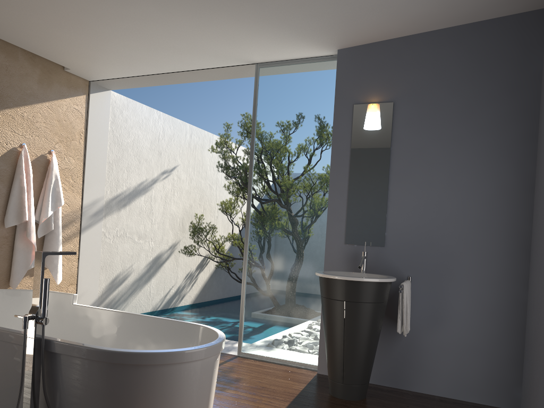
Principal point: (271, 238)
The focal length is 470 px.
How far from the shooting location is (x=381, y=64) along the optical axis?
13.7 ft

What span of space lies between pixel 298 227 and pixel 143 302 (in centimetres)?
333

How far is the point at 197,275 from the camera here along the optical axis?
322 inches

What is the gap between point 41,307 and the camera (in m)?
2.38

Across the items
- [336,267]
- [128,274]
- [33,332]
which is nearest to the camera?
[33,332]

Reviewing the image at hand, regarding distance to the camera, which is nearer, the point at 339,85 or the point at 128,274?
the point at 339,85

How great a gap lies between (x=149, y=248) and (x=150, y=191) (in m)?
0.85

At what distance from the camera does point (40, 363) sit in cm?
243

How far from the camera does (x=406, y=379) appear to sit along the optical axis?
13.2 ft

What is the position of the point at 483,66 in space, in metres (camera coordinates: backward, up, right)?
(-3.83, 1.40, 1.72)

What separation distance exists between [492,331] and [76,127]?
495 cm

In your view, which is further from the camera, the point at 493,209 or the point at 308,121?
the point at 308,121

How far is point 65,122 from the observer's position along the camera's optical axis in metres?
5.46

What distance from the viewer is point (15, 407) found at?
2.35 metres

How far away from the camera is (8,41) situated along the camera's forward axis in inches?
182

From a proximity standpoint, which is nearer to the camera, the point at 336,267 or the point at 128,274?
the point at 336,267

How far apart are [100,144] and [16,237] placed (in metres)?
1.65

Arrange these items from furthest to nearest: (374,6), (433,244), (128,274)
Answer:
(128,274) > (433,244) > (374,6)

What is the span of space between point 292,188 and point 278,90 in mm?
1014

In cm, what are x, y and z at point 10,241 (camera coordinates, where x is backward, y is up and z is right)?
(-492, -4, -274)

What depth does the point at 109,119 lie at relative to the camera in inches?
239

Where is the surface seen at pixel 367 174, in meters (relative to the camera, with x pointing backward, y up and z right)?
(-4.19, 0.57, 0.85)

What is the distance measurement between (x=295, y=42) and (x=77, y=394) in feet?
11.0
